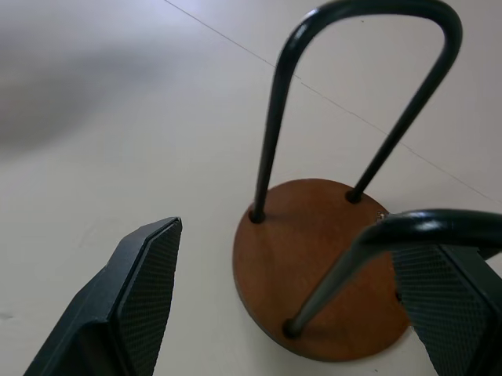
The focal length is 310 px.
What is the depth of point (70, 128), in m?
0.214
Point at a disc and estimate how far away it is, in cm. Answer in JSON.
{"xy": [285, 254], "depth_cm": 17.1}
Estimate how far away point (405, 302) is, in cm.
8.6
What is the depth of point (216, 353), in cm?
13.9
